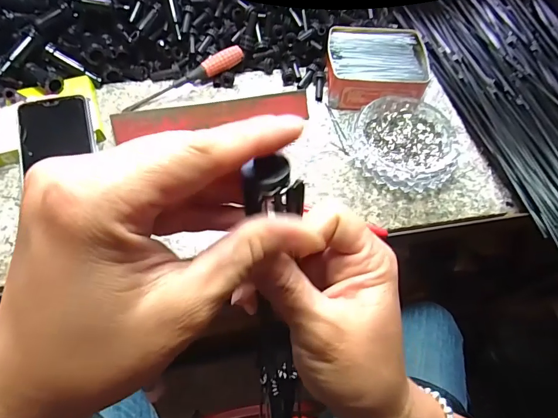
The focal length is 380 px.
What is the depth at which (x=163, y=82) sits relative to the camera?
49.8 centimetres

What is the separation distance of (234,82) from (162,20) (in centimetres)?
12.6

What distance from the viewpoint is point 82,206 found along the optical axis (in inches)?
3.95

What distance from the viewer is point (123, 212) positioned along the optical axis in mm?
105

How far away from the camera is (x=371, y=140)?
0.441 metres

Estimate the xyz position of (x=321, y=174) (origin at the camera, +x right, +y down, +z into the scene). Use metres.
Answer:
(0.049, -0.040, 0.435)

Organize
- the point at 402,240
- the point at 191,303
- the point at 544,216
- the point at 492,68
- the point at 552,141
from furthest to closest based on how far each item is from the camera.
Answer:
the point at 402,240 > the point at 492,68 > the point at 552,141 > the point at 544,216 > the point at 191,303

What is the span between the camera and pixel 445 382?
45.7cm

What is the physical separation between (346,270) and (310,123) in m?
0.319

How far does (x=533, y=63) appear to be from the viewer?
518 millimetres

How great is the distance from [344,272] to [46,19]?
0.492m

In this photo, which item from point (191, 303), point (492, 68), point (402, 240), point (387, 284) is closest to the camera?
point (191, 303)

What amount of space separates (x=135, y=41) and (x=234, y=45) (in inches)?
5.04

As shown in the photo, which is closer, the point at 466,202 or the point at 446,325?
the point at 466,202

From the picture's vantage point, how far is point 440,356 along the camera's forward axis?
0.470 m

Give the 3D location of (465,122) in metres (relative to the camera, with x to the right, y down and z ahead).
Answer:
(0.251, -0.116, 0.504)

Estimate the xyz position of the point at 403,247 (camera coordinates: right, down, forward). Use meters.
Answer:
(0.386, 0.121, 1.163)

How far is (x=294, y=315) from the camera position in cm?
16.3

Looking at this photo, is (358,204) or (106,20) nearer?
(358,204)

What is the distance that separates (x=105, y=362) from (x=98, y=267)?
0.095 feet

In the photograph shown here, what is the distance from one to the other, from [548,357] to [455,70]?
940 mm

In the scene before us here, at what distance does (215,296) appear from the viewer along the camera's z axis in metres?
0.125

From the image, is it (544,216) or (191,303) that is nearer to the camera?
(191,303)
